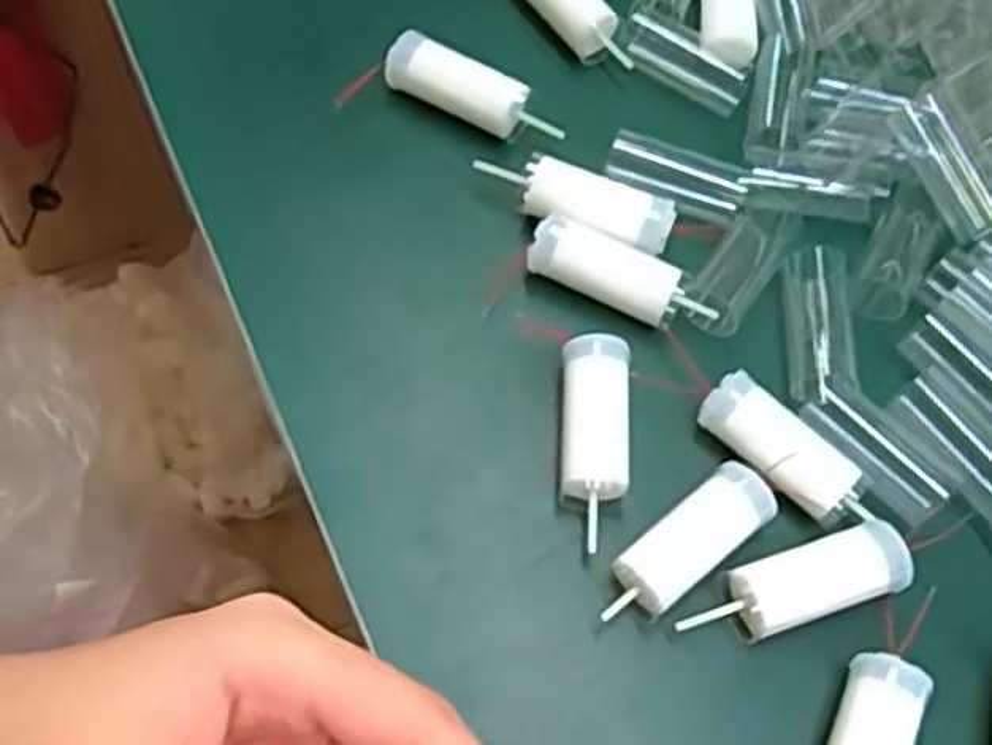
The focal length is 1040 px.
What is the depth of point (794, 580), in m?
0.289
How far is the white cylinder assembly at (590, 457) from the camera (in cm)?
31.3
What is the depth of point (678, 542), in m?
0.294
